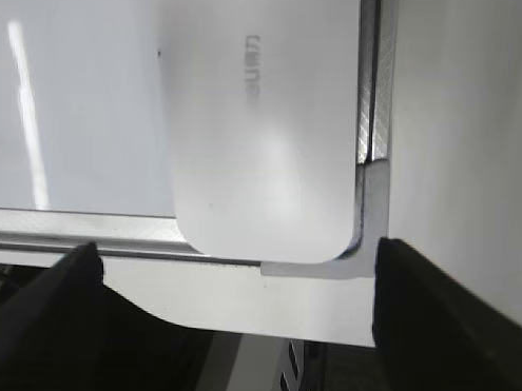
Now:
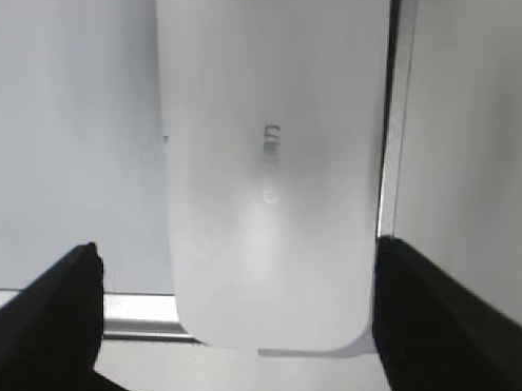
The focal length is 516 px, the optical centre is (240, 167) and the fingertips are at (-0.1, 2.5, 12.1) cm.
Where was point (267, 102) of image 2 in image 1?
[247, 9]
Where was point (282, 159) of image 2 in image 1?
[263, 69]
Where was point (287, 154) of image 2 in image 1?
[268, 65]
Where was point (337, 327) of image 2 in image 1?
[326, 240]
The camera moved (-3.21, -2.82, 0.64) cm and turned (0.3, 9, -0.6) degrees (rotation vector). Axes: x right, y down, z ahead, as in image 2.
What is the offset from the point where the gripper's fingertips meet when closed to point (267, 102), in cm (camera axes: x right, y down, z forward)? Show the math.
Match in image 1: (247, 9)
Lens distortion: small
Corrected for the turn = (247, 9) rotated by (-0.3, -9, 0.6) degrees = (167, 10)
Disparity in x = 167 − 267 = -100 px
Pixels from centre = 167 − 240 = -73 px
Depth = (focal length × move right − pixels from centre × move ahead) ÷ disparity = (516 × (-3.21) − (-73) × 0.64) ÷ (-100) = (-1656.36 − (-46.72)) ÷ (-100) = -1609.64 ÷ (-100) = 16.1 cm
Right of the camera = (x − centre x) × depth ÷ focal length = (267 − 240) × 16.1 ÷ 516 = 0.8 cm
Down from the camera = (y − centre y) × depth ÷ focal length = (102 − 167) × 16.1 ÷ 516 = -2.0 cm
Offset = (right, down, depth) − fingertips = (0.8, -2.0, 16.1) − (-0.1, 2.5, 12.1) = (0.9, -4.5, 4.0) cm
Would the fingertips close on that exact spot? no
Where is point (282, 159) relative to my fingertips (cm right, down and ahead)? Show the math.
Match in image 1: (263, 69)
Lens distortion: small
Corrected for the turn = (263, 69) rotated by (-0.3, -9, 0.6) degrees = (183, 71)
Disparity in x = 183 − 282 = -99 px
Pixels from centre = 183 − 240 = -57 px
Depth = (focal length × move right − pixels from centre × move ahead) ÷ disparity = (516 × (-3.21) − (-57) × 0.64) ÷ (-99) = (-1656.36 − (-36.48)) ÷ (-99) = -1619.88 ÷ (-99) = 16.4 cm
Right of the camera = (x − centre x) × depth ÷ focal length = (282 − 240) × 16.4 ÷ 516 = 1.3 cm
Down from the camera = (y − centre y) × depth ÷ focal length = (159 − 167) × 16.4 ÷ 516 = -0.3 cm
Offset = (right, down, depth) − fingertips = (1.3, -0.3, 16.4) − (-0.1, 2.5, 12.1) = (1.4, -2.8, 4.3) cm
Would the fingertips close on that exact spot? no
